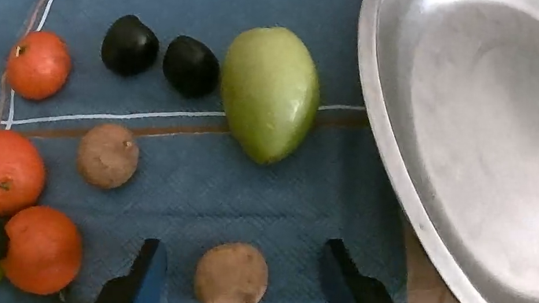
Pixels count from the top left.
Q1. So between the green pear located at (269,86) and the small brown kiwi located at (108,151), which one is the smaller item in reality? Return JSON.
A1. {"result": "small brown kiwi"}

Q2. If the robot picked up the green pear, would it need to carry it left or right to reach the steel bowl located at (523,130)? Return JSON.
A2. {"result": "right"}

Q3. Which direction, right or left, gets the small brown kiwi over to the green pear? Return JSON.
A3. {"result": "right"}

